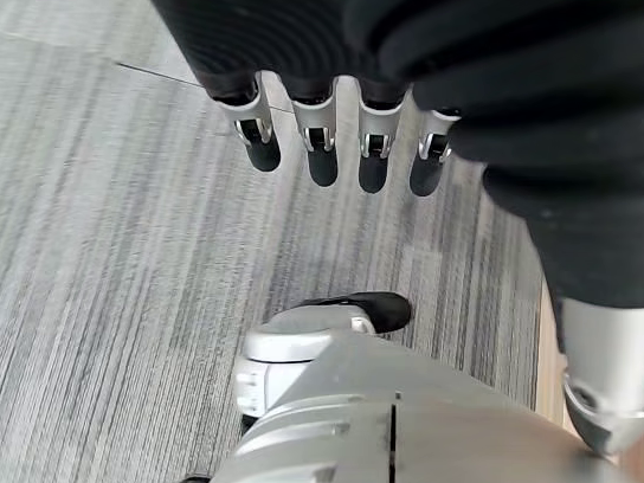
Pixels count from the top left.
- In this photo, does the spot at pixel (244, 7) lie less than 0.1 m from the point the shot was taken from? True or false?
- True
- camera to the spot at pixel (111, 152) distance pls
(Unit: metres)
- 0.625 m
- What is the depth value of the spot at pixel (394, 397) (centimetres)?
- 8.7 cm
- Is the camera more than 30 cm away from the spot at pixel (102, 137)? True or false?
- True
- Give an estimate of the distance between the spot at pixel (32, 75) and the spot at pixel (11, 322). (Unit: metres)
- 0.389 m
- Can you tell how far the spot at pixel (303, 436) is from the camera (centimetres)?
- 10.2 cm
